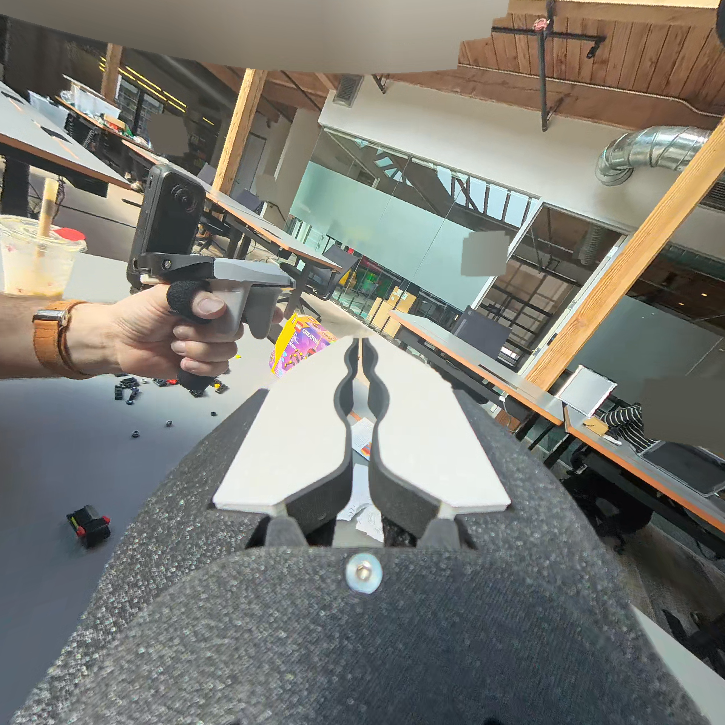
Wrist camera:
[request] Tell me the distance from the viewpoint to the plastic cup at pixel (35, 255).
[reply] roughly 44.2 cm
[request] Depth estimate for the grey table at pixel (47, 451), please.
[reply] roughly 31.8 cm
[request] In the actual world, the plastic cup at pixel (35, 255) is how far from the grey table at pixel (47, 451)?
[reply] roughly 31.3 cm
[request] What's the depth of the point at (336, 247) in this frame?
[reply] roughly 378.2 cm
[request] i need the depth for the point at (661, 68)
[reply] roughly 261.3 cm
